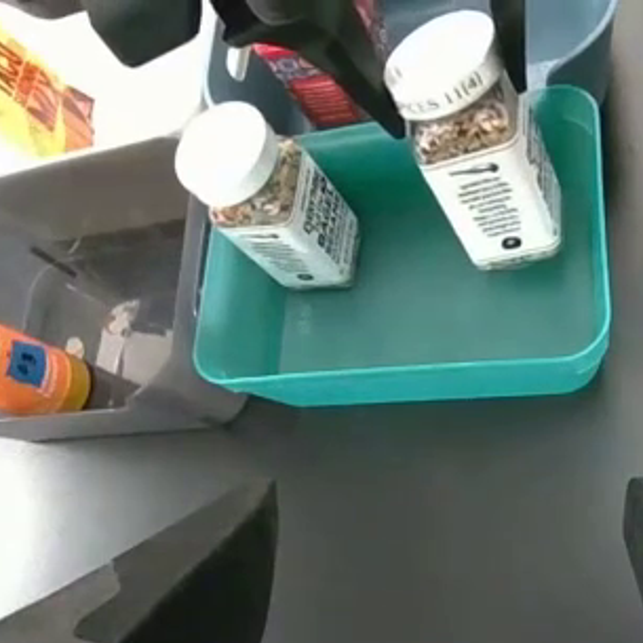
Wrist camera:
Input: How long is the white-capped jar at pixel (x=281, y=211) in actual size? Roughly is fine.
Output: 4 inches
Input: Can you estimate how wide the white-capped jar at pixel (x=281, y=211) actually is?
[1] 5 inches
[2] 2 inches
Output: [2] 2 inches
